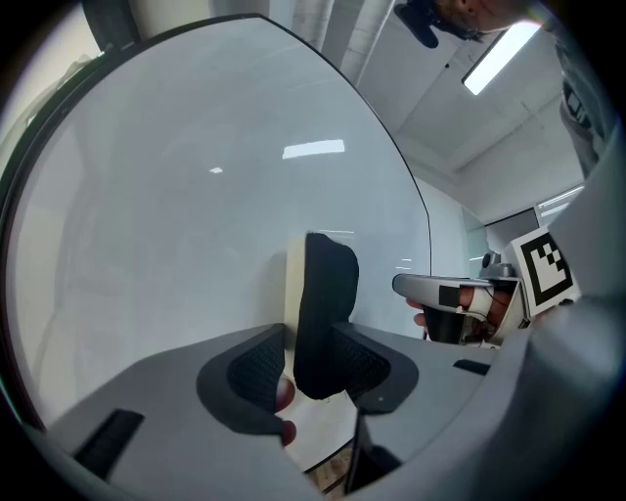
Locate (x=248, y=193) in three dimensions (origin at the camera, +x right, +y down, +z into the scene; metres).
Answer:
(-0.050, -0.046, 0.109)

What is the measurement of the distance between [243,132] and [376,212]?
0.239 metres

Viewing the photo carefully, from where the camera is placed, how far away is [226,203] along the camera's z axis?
9.7 centimetres

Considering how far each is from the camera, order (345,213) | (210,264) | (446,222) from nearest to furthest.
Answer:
1. (210,264)
2. (345,213)
3. (446,222)

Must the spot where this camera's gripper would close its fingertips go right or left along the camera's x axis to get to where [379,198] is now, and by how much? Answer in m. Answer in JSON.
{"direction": "right", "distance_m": 0.127}

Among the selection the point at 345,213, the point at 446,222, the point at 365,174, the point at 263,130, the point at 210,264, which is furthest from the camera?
the point at 446,222

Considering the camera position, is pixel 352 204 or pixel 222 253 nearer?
pixel 222 253

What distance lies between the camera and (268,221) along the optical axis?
119 mm

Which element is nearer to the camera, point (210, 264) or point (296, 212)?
point (210, 264)

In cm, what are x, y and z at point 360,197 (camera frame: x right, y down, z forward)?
(7.8, -8.5, 22.2)

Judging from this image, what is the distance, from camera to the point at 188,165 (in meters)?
0.078

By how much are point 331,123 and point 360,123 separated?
13.8 cm

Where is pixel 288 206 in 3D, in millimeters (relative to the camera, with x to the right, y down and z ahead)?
(-22, -40, 132)

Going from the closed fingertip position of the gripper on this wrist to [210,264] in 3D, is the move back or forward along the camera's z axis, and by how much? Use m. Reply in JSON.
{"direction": "back", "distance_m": 0.022}

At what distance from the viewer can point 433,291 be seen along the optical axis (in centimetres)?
11.6

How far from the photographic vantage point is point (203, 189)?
8.6 centimetres

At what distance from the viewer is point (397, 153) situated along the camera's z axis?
1.458ft

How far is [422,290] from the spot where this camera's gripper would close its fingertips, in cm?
10.6

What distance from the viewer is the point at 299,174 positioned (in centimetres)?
14.3

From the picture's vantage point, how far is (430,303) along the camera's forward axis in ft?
0.386

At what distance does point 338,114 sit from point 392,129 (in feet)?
7.510

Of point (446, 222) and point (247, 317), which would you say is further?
point (446, 222)

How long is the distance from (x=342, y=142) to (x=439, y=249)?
1713mm

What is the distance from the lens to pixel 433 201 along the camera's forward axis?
1.456m

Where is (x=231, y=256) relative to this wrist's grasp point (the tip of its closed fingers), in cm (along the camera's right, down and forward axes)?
(-6.5, -4.8, -1.3)

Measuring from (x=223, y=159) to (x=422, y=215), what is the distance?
834 millimetres

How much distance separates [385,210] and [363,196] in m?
0.099
